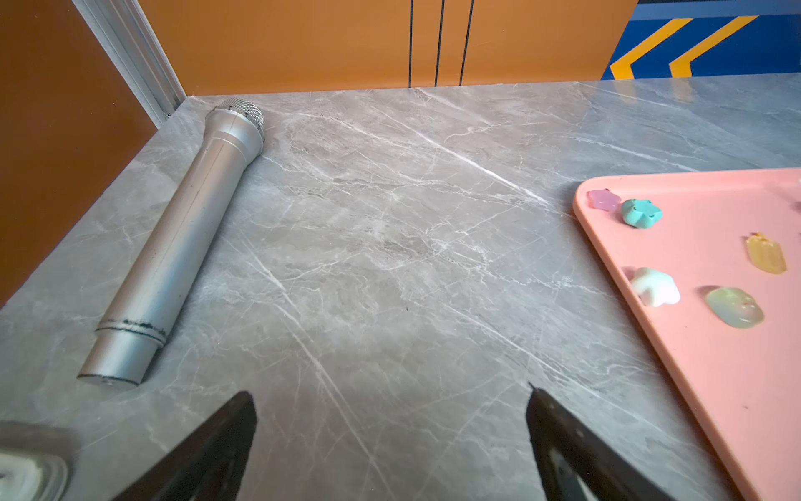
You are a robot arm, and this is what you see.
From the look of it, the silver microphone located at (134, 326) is 14.7 centimetres from the camera.
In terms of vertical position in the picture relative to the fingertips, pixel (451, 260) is further up.
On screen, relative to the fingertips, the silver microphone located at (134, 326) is higher.
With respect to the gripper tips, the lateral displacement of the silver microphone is 13.5 centimetres to the left.
